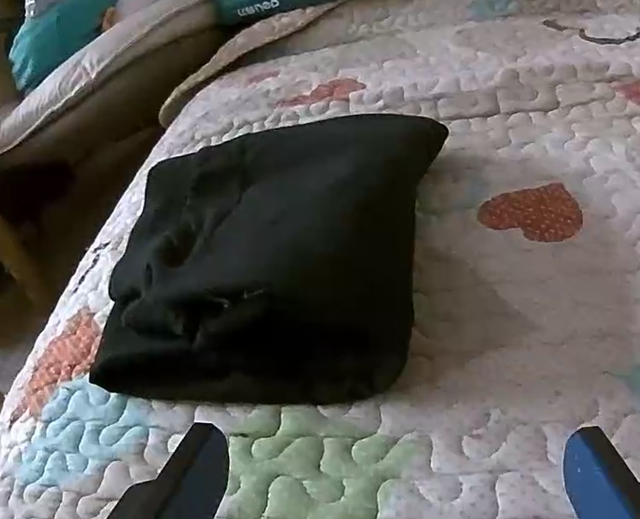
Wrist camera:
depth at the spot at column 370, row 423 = 22.1 cm
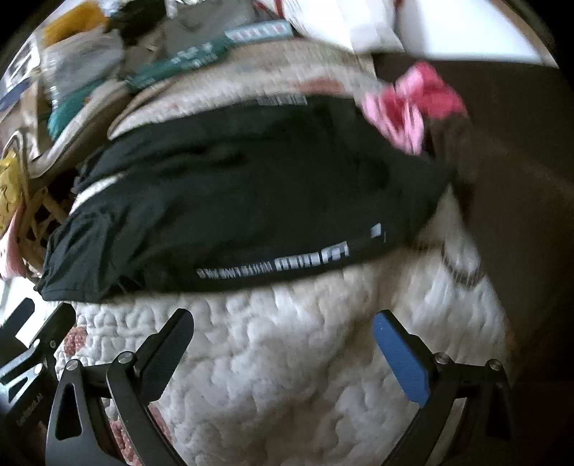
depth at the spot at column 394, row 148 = 19.4 cm
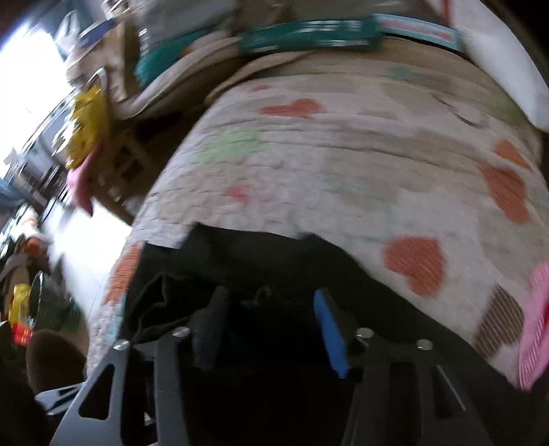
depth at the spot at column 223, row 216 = 20.7 cm
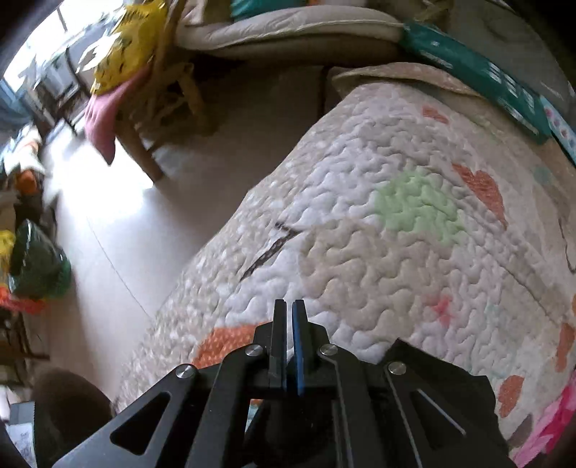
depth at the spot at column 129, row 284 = 53.0 cm
